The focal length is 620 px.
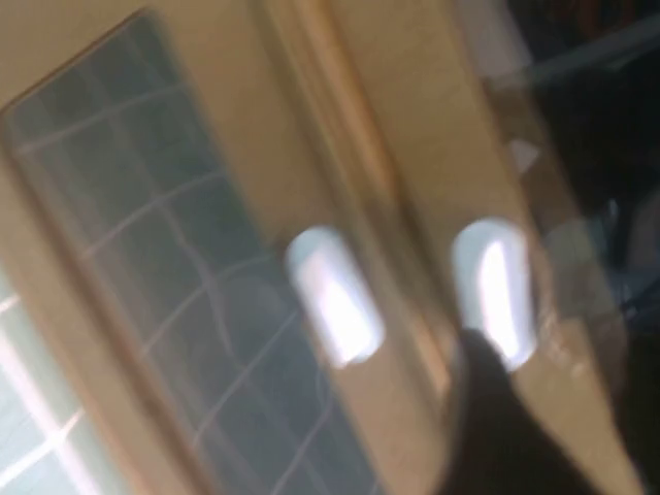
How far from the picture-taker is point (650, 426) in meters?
0.108

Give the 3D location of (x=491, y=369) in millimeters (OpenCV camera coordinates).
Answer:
(26, 17, 94)

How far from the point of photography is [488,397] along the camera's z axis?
0.084m

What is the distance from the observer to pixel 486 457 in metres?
0.066

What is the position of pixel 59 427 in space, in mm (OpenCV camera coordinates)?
(-97, 64, 233)

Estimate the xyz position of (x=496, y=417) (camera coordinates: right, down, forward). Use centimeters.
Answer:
(2.2, 2.0, 7.8)

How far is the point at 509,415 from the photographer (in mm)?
78

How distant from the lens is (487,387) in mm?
87

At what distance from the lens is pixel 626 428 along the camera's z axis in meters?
0.117

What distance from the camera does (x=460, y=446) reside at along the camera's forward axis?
0.232 ft

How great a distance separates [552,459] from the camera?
0.066 m

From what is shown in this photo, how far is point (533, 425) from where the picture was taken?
76 mm
